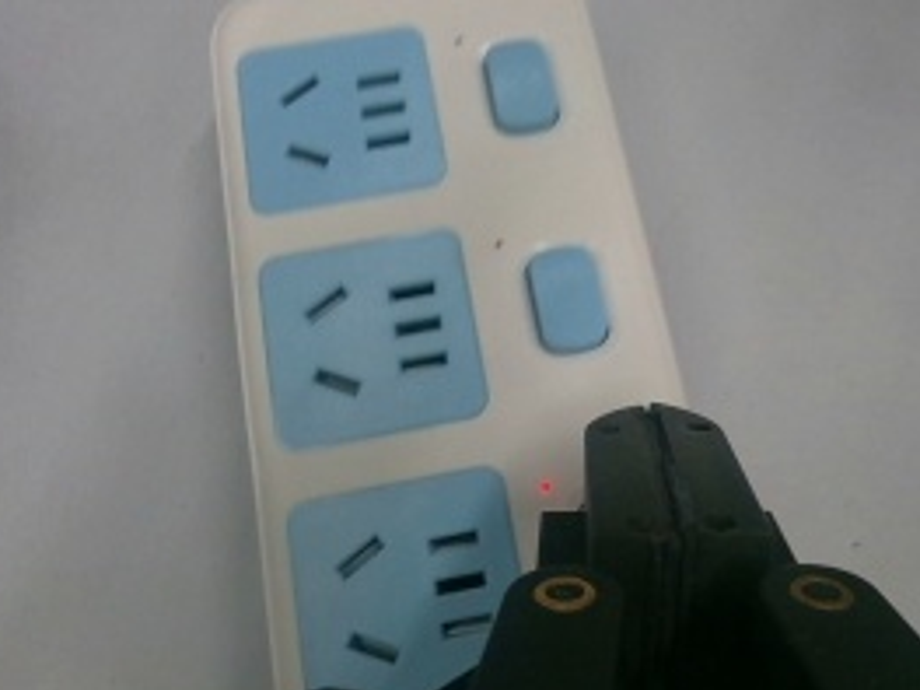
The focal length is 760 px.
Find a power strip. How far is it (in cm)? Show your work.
Location: (449, 316)
Edge pixels: (244, 362), (661, 317)
Size in the image = sqrt((661 - 244)**2 + (362 - 317)**2) = 419 px
Actual size ~ 7.0 cm
Distance = focal length * actual size / size in the image = 760 * 7.0 / 419 = 12.7 cm
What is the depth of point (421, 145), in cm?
13.4
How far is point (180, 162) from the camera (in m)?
0.17
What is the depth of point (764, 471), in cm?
15.1
